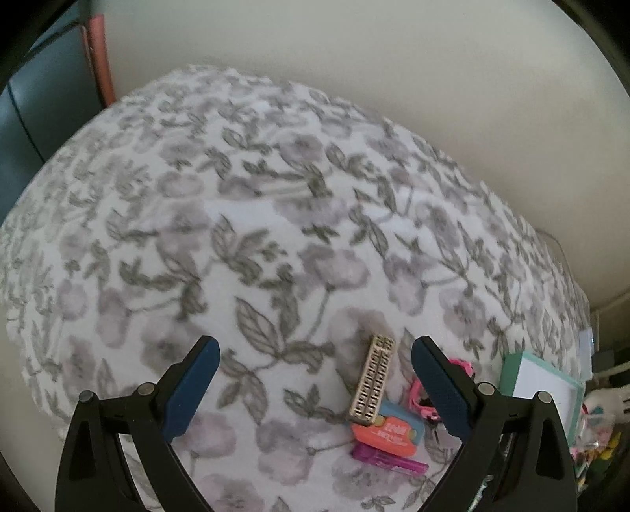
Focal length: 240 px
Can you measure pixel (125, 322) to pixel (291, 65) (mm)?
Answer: 537 mm
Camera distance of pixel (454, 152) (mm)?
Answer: 360 mm
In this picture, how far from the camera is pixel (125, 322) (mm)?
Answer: 175 mm
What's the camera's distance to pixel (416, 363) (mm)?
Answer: 100 mm
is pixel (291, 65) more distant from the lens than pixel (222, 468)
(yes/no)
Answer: Yes
